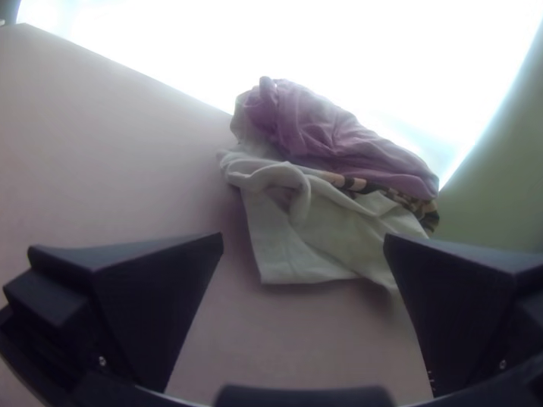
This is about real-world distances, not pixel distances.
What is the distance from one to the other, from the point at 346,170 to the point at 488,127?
66.3 cm

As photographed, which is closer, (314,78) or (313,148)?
(313,148)

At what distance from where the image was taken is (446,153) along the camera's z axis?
25.71 inches

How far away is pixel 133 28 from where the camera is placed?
0.543 metres

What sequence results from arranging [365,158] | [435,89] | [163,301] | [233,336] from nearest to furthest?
1. [163,301]
2. [233,336]
3. [365,158]
4. [435,89]

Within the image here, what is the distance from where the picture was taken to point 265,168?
242mm

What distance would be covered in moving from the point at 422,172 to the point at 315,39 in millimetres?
442

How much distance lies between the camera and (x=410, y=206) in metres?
0.306

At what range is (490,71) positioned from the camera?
1.598 ft

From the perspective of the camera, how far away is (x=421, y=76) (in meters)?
0.552

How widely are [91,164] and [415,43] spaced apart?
2.420 ft

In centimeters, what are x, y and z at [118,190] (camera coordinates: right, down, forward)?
(-15.8, -0.9, 23.6)

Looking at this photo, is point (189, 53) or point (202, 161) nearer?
point (202, 161)

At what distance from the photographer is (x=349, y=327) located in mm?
233

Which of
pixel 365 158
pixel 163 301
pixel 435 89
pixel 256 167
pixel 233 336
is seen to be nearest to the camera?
pixel 163 301

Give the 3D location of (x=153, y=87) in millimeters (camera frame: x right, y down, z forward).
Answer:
(-251, -228, 459)

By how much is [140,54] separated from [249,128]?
0.532 meters

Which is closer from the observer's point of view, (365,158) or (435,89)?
(365,158)

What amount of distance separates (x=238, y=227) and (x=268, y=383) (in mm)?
166

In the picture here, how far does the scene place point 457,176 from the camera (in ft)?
2.239

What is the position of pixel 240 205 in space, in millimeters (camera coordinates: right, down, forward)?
(-38, 3, 313)

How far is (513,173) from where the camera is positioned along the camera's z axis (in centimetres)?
63.3

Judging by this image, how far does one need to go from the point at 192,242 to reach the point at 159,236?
15.9 centimetres
